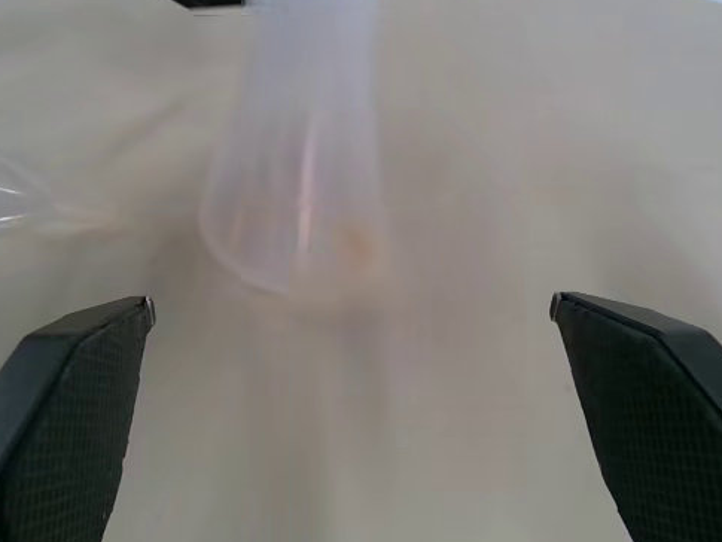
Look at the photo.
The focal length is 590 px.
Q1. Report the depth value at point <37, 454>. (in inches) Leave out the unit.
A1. 2.3

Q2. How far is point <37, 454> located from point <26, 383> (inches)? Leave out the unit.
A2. 0.3

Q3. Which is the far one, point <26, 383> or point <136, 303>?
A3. point <136, 303>

